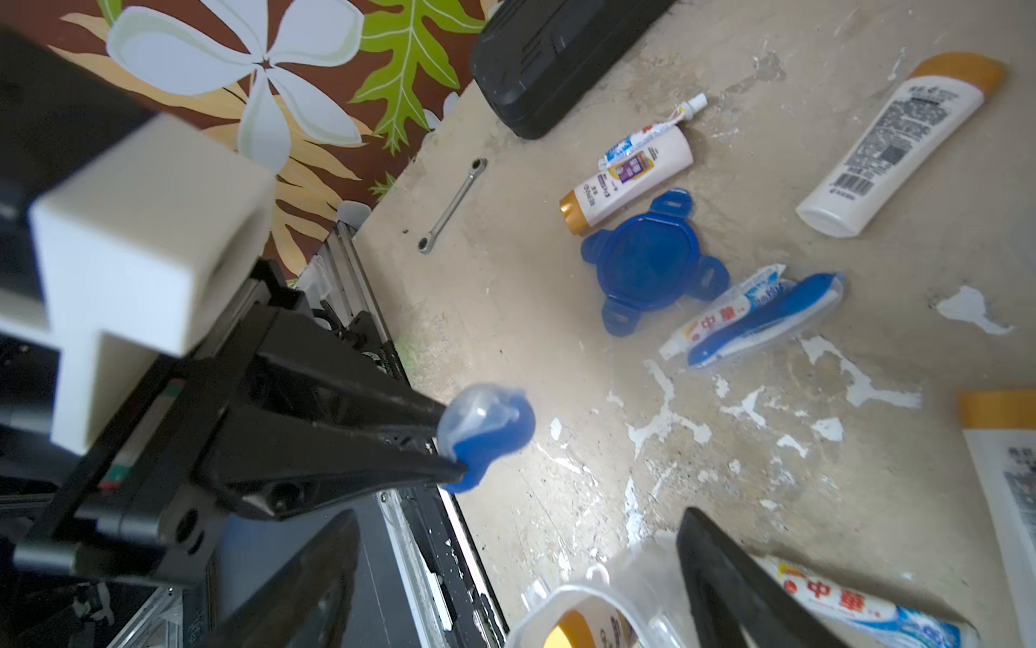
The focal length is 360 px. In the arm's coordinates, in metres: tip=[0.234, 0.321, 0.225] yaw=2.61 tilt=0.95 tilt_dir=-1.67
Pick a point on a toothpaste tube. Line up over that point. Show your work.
Toothpaste tube: pixel (631, 144)
Spot straight below the gripper: (666, 495)
Error right in the image ≈ 0.012 m (measured parallel to the ground, though from here the point appears left of the landing spot)
Error up in the image ≈ 0.283 m
Image right, in the arm's axes = (cos(yaw), sin(yaw)) = (cos(2.61), sin(2.61)) = (-0.862, 0.507)
Image up, in the arm's axes = (-sin(yaw), cos(yaw)) = (-0.507, -0.862)
Move = error right × image right + error up × image up = 0.012 × (-0.862, 0.507) + 0.283 × (-0.507, -0.862) = (-0.154, -0.238) m
New position = tip + move = (0.234, 0.321) + (-0.154, -0.238) = (0.080, 0.083) m
Length of the move = √((-0.154)² + (-0.238)²) = 0.283 m
Lined up already (within 0.02 m)? 0.283 ≥ 0.02, so no
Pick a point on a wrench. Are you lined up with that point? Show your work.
Wrench: pixel (480, 163)
Spot straight below the gripper: (666, 495)
Error right in the image ≈ -0.174 m
Error up in the image ≈ 0.361 m
Image right, in the arm's axes = (cos(yaw), sin(yaw)) = (cos(2.61), sin(2.61)) = (-0.862, 0.507)
Image up, in the arm's axes = (-sin(yaw), cos(yaw)) = (-0.507, -0.862)
Move = error right × image right + error up × image up = -0.174 × (-0.862, 0.507) + 0.361 × (-0.507, -0.862) = (-0.033, -0.399) m
New position = tip + move = (0.234, 0.321) + (-0.033, -0.399) = (0.201, -0.078) m
Length of the move = √((-0.033)² + (-0.399)²) = 0.400 m
Lined up (within 0.02 m)? 0.400 ≥ 0.02, so no
